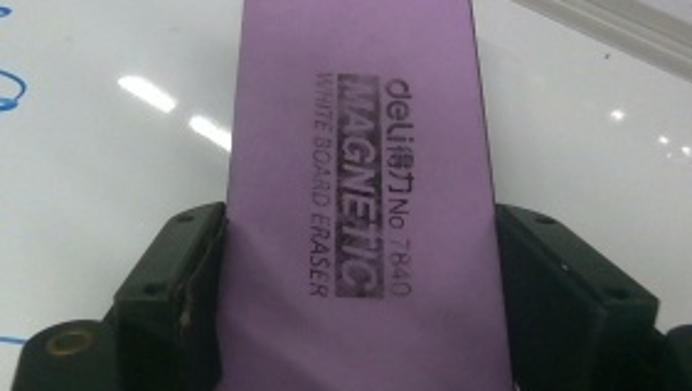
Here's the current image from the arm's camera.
How far from the camera would you say the purple eraser located at 358,229 is in millimeters? Leave out the unit.
=> 89
Camera distance of point 40,293 in millimeters? Leave out the unit.
=> 115
depth from camera for point 412,163
I need it in millimeters. Leave out the unit.
=> 94
Find how much deeper point 203,82 is than point 8,315 in this image. I need it in millimeters. Leave out the unit.
=> 29
Say the depth of point 257,6. I need it in millimeters. Leave out the unit.
=> 107
In three-dimensional space, how far apart are point 40,293 and the purple eraser located at 358,229 in millimeters? Leave out the unit.
=> 78
Checking: how far is point 257,6 from point 407,387 in millimeters? Leave out the unit.
=> 77
